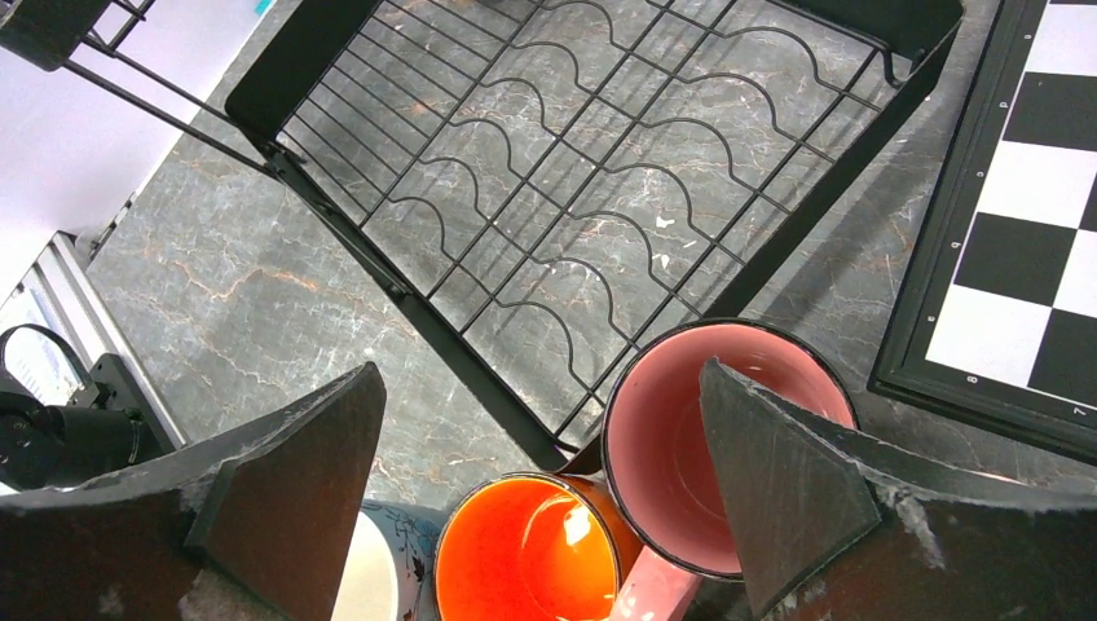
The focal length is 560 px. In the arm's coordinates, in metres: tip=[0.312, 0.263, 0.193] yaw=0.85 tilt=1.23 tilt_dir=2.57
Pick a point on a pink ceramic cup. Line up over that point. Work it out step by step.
Pink ceramic cup: at (668, 369)
Spot straight below the gripper: (607, 408)
Offset right in the image ≈ 0.021 m
Offset up in the image ≈ 0.017 m
Image right, in the arm's axes = (cos(yaw), sin(yaw)) = (cos(0.85), sin(0.85)) = (0.660, 0.751)
Image up, in the arm's axes = (-sin(yaw), cos(yaw)) = (-0.751, 0.660)
Move = offset right × image right + offset up × image up = 0.021 × (0.660, 0.751) + 0.017 × (-0.751, 0.660) = (0.001, 0.027) m
New position = tip + move = (0.312, 0.263) + (0.001, 0.027) = (0.313, 0.290) m
Length of the move = √(0.001² + 0.027²) = 0.027 m
Lined up to begin with (within 0.02 m)? 0.027 ≥ 0.02, so no
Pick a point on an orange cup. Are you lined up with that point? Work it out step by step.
Orange cup: at (538, 544)
Spot straight below the gripper: (607, 408)
Offset right in the image ≈ -0.067 m
Offset up in the image ≈ -0.055 m
Image right, in the arm's axes = (cos(yaw), sin(yaw)) = (cos(0.85), sin(0.85)) = (0.660, 0.751)
Image up, in the arm's axes = (-sin(yaw), cos(yaw)) = (-0.751, 0.660)
Move = offset right × image right + offset up × image up = -0.067 × (0.660, 0.751) + (-0.055) × (-0.751, 0.660) = (-0.003, -0.087) m
New position = tip + move = (0.312, 0.263) + (-0.003, -0.087) = (0.309, 0.176) m
Length of the move = √((-0.003)² + (-0.087)²) = 0.087 m
Lined up (within 0.02 m)? 0.087 ≥ 0.02, so no
